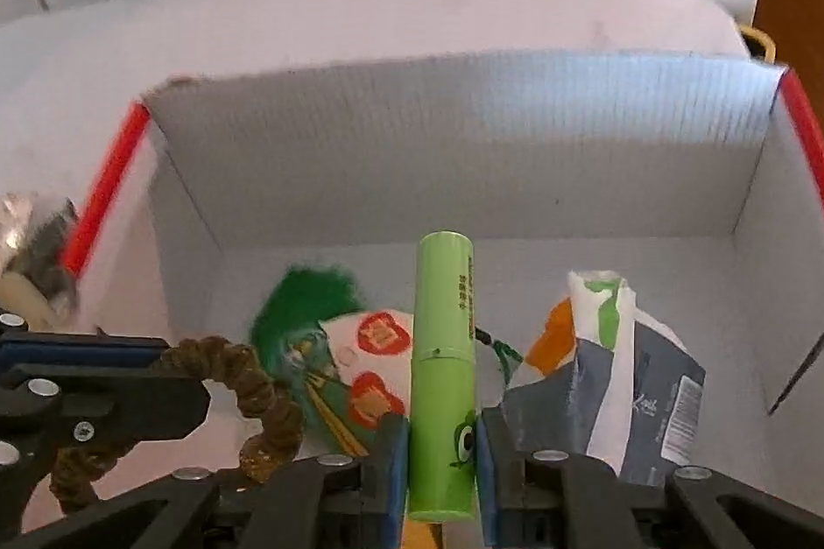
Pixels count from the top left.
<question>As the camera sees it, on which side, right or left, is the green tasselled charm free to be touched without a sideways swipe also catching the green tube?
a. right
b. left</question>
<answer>b.</answer>
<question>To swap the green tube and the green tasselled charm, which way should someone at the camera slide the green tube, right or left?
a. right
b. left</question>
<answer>b.</answer>
